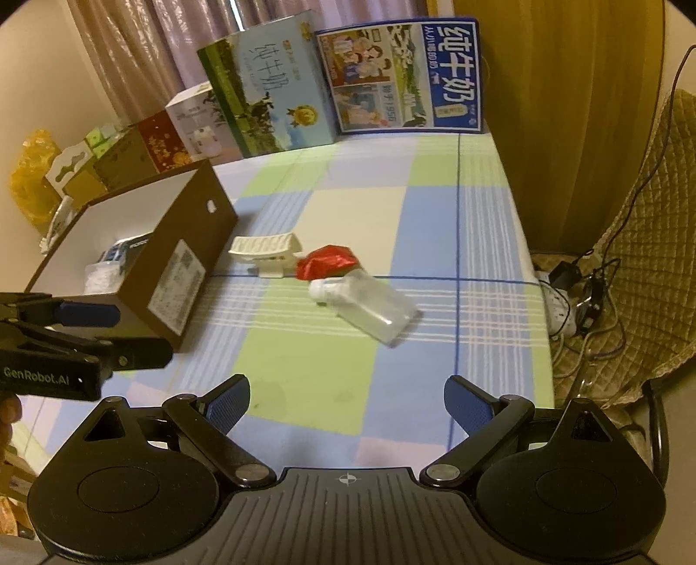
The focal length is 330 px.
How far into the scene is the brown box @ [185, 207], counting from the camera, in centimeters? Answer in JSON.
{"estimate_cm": 36.0}
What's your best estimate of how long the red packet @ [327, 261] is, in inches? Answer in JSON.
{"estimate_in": 2.6}
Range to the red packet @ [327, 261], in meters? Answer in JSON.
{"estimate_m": 0.349}
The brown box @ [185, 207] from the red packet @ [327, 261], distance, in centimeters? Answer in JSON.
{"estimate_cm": 19.6}
